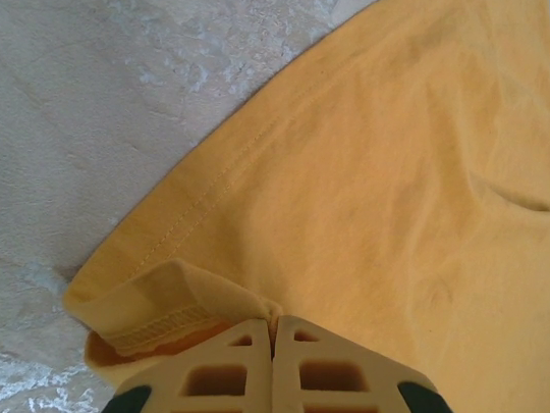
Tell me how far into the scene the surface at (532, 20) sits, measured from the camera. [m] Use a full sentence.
The distance between the lens and the surface at (532, 20) is 0.341 m.

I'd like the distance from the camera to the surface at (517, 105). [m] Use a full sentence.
The surface at (517, 105) appears at a camera distance of 0.331 m.

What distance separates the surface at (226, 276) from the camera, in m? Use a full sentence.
The depth of the surface at (226, 276) is 0.168 m.

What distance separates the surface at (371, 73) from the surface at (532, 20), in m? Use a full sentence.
From the surface at (371, 73) to the surface at (532, 20) it is 0.228 m.

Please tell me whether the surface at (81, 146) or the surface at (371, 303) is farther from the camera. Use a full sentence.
Between the surface at (81, 146) and the surface at (371, 303), the more distant from the lens is the surface at (371, 303).

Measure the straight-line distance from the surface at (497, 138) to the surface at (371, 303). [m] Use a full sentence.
A string stretched from the surface at (497, 138) to the surface at (371, 303) would measure 0.186 m.

